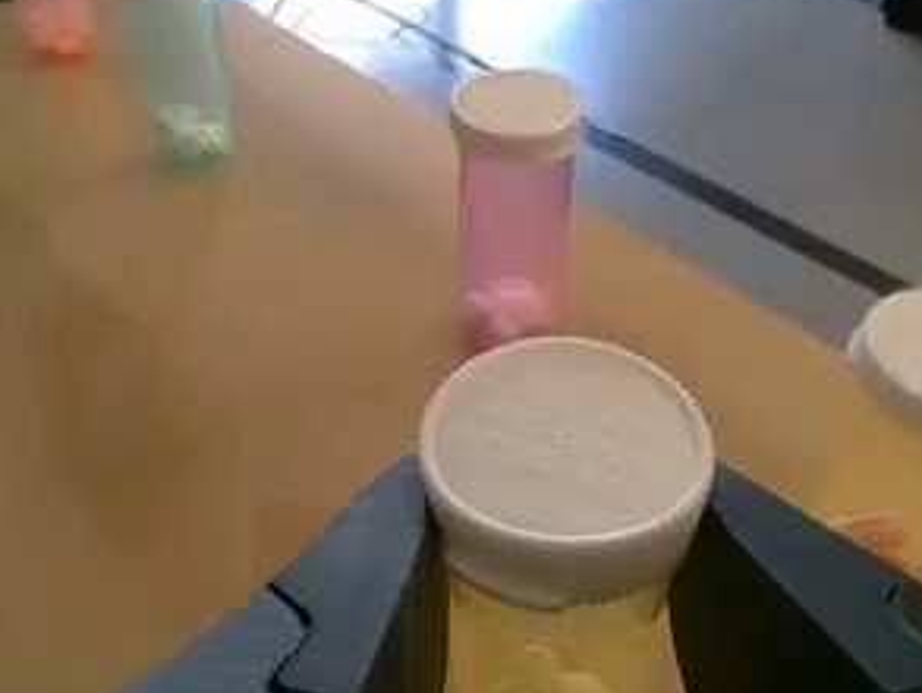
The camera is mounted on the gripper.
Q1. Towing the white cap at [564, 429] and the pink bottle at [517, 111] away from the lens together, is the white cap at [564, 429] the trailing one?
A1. yes

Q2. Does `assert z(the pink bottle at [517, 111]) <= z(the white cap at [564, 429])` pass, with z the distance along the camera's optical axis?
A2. no

